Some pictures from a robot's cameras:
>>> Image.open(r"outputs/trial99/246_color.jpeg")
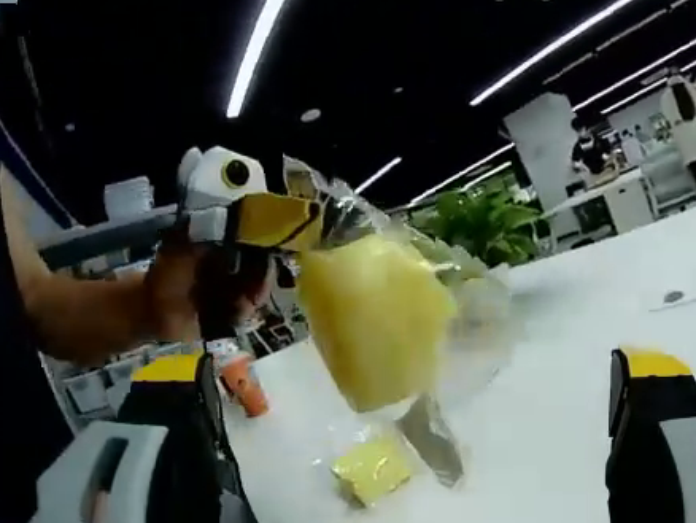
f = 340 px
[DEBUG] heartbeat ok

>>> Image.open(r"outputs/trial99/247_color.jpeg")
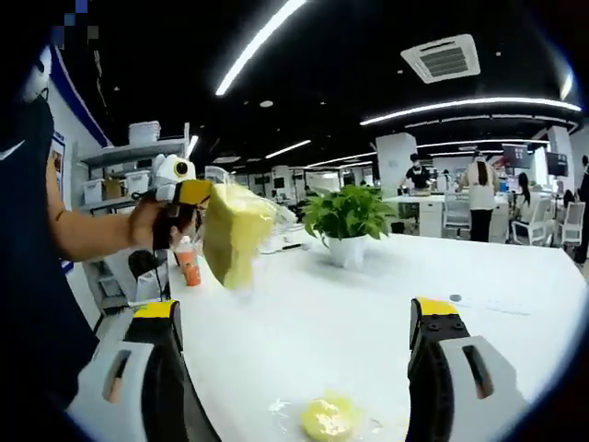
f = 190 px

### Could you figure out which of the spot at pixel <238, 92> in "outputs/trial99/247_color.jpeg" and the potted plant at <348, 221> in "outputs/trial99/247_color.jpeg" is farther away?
the spot at pixel <238, 92> in "outputs/trial99/247_color.jpeg"

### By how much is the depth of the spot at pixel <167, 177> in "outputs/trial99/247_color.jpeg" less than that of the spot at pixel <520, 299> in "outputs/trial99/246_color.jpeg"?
53.6 centimeters

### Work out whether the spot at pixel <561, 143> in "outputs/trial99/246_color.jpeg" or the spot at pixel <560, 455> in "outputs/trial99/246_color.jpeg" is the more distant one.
the spot at pixel <561, 143> in "outputs/trial99/246_color.jpeg"

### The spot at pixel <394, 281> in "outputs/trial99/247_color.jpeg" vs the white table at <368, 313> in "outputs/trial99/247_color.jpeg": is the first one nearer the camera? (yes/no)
no

